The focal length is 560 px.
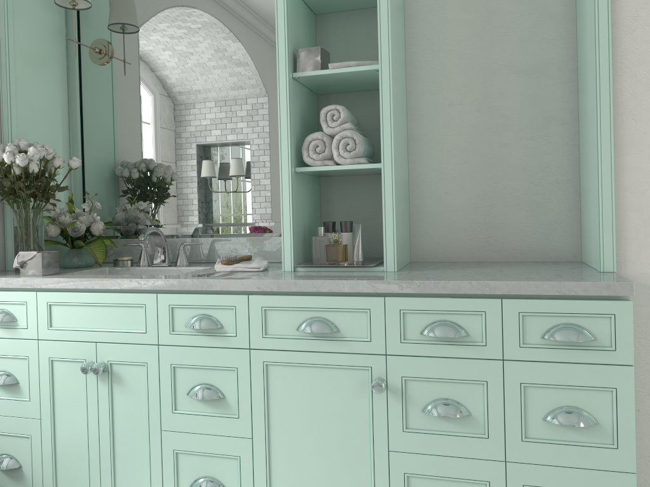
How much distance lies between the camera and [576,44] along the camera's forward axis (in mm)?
2511

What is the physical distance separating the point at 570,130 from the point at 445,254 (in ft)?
2.58

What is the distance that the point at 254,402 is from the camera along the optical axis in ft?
7.17

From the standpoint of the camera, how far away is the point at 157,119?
3094 millimetres

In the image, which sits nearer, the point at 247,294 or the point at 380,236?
the point at 247,294

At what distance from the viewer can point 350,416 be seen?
2.09m

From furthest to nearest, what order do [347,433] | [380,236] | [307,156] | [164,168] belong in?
[164,168], [380,236], [307,156], [347,433]

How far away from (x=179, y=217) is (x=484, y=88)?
171 centimetres

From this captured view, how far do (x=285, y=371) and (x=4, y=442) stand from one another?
1.41 m

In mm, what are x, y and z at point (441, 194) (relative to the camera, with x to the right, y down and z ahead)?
(556, -122, 2686)

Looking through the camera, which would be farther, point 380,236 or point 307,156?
point 380,236

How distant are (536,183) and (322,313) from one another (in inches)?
47.0

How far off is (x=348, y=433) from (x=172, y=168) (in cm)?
172

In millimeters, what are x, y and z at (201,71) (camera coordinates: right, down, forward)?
(-662, -797, 3016)

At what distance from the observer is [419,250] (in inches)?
107

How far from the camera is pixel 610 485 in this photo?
1846 millimetres

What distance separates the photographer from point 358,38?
2783mm

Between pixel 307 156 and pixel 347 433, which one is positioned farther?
pixel 307 156

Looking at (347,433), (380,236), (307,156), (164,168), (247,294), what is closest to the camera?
(347,433)

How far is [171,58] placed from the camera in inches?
121

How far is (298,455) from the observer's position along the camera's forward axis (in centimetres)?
215

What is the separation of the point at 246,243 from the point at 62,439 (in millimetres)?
1216

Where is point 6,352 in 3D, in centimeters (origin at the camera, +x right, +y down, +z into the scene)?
(-142, 59, 251)
